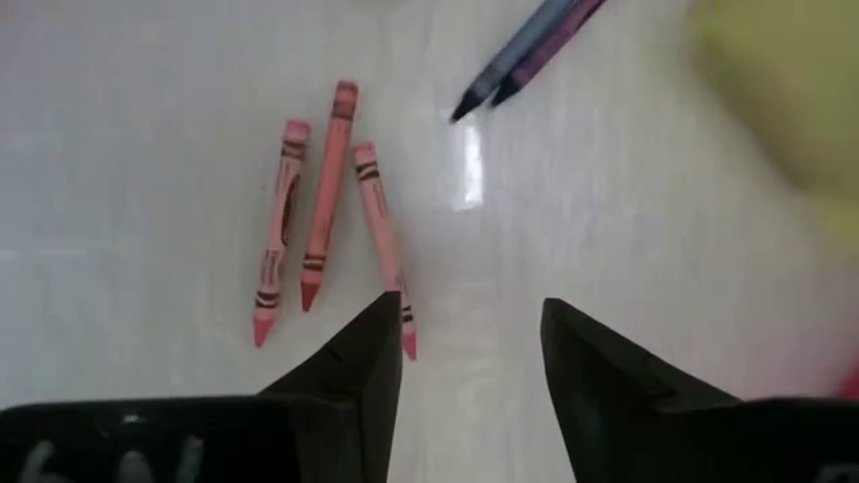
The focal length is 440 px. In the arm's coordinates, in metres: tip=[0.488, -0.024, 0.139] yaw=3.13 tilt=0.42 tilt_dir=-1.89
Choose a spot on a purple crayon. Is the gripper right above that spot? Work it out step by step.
Purple crayon: pixel (546, 51)
Where the gripper would land: (422, 288)
Gap right in the image: about 0.062 m
Gap up in the image: about 0.122 m
Image right, in the arm's axes = (cos(yaw), sin(yaw)) = (cos(3.13), sin(3.13)) = (-1.000, 0.012)
Image up, in the arm's axes = (-sin(yaw), cos(yaw)) = (-0.012, -1.000)
Move = gap right * image right + gap up * image up = 0.062 * (-1.000, 0.012) + 0.122 * (-0.012, -1.000) = (-0.063, -0.121) m
New position = tip + move = (0.488, -0.024) + (-0.063, -0.121) = (0.425, -0.145) m
Distance to move = sqrt((-0.063)^2 + (-0.121)^2) = 0.136 m
Lined up (within 0.02 m)? 0.136 >= 0.02, so no
